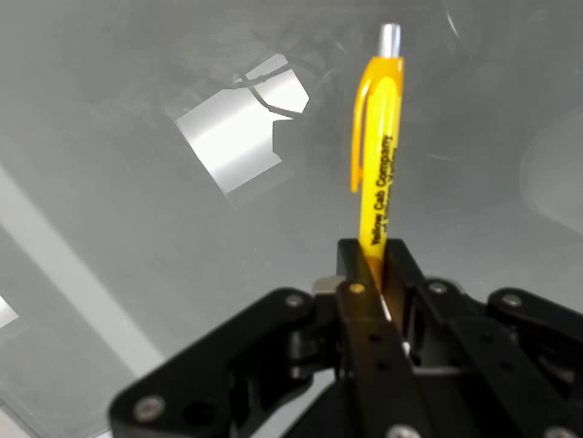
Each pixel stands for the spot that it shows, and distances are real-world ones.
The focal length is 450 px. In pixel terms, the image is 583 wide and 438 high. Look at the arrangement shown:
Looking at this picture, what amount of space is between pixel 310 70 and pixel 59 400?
27.2 centimetres

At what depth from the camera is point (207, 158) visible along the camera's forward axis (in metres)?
0.231

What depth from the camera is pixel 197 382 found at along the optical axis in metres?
0.090

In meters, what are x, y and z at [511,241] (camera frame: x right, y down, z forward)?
(0.117, 0.012, 0.239)

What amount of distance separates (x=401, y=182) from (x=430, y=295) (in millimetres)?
115

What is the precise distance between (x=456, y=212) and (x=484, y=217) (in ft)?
0.048

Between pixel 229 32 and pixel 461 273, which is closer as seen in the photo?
pixel 229 32

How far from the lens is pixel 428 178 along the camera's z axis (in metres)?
0.228

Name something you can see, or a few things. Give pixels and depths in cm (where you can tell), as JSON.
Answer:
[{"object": "pen", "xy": [380, 122], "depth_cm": 13.8}, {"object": "orange clip", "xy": [357, 140]}]

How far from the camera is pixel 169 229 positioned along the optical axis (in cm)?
24.8

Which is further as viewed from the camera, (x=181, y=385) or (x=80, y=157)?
(x=80, y=157)

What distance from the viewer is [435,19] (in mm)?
199

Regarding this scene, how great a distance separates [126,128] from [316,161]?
99 mm

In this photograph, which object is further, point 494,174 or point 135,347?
point 135,347

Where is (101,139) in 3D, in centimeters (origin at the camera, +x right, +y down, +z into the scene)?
(-9.8, -4.1, 23.0)

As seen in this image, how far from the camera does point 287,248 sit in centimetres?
24.9

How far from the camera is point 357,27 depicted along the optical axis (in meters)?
0.202

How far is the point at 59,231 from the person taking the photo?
253mm
